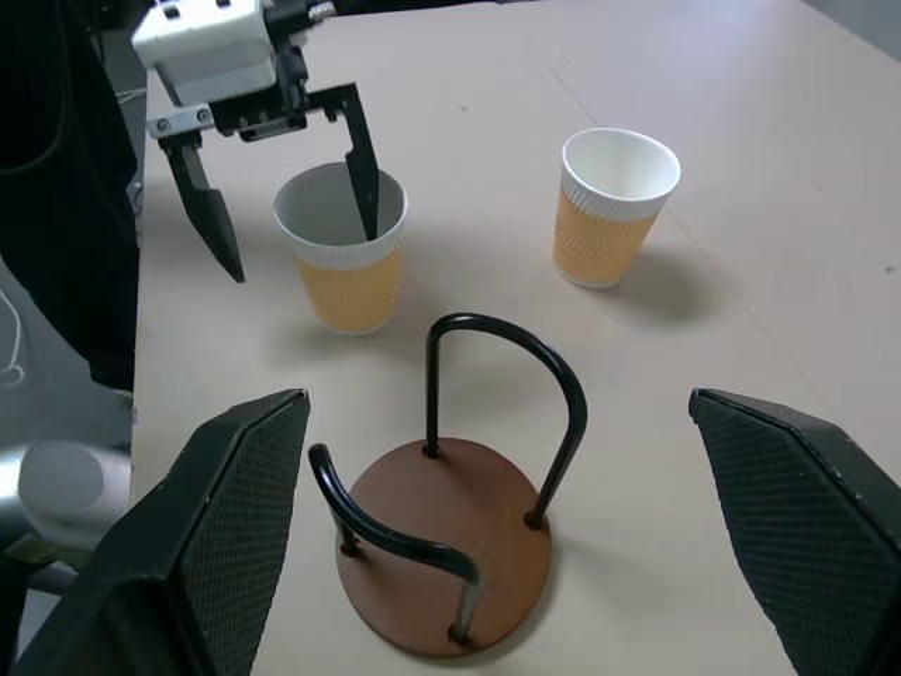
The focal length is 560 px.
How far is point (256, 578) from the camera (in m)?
0.08
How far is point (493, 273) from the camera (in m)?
0.39
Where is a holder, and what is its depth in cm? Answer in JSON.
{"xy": [437, 510], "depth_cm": 27.7}
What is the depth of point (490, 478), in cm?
28.9
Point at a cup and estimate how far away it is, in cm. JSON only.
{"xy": [621, 175], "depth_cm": 36.3}
